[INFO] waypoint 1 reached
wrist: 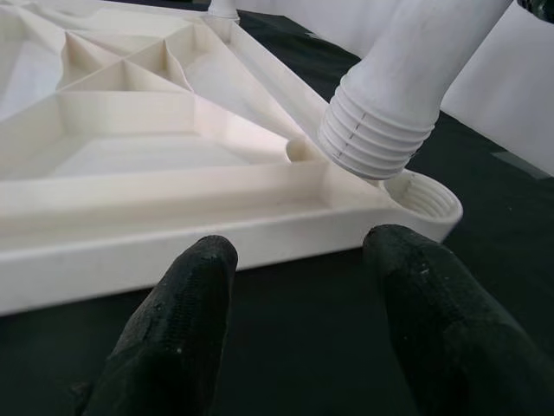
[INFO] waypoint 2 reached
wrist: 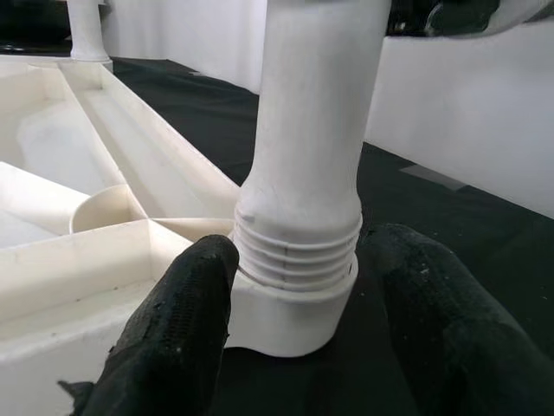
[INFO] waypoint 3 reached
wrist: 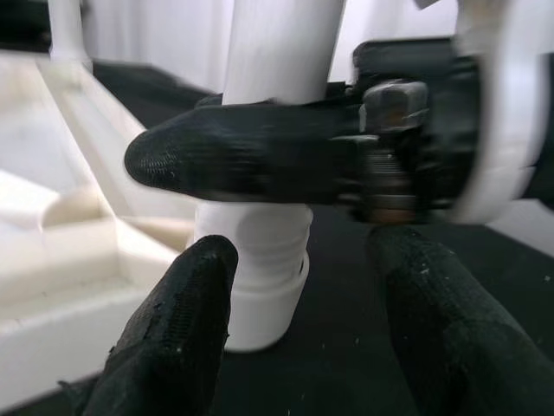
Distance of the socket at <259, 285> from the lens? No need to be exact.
It's roughly 171 millimetres from the lens.
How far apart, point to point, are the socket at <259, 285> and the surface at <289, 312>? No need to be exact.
About 36 millimetres.
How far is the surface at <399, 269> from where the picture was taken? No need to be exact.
I'd say 75 millimetres.
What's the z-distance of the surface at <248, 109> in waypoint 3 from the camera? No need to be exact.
I'd say 93 millimetres.
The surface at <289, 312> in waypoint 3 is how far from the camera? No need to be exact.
That's 196 millimetres.
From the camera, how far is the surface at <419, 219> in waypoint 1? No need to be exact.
The camera is 201 millimetres from the surface at <419, 219> in waypoint 1.
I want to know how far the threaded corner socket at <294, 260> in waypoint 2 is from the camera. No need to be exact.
Somewhere near 146 millimetres.
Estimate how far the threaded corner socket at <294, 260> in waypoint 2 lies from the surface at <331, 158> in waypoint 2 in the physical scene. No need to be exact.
Best guess: 44 millimetres.
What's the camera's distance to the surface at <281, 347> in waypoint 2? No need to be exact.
It's roughly 170 millimetres from the lens.
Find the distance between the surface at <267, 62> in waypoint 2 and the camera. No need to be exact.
I'd say 132 millimetres.
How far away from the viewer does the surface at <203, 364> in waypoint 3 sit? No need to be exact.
Depth: 68 millimetres.
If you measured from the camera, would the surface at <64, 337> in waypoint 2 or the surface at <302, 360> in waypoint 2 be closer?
The closer one is the surface at <64, 337> in waypoint 2.
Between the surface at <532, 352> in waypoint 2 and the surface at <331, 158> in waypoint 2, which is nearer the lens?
The surface at <532, 352> in waypoint 2 is in front.
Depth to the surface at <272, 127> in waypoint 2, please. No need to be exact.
It's about 137 millimetres away.
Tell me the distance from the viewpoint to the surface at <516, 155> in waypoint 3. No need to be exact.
82 millimetres, roughly.
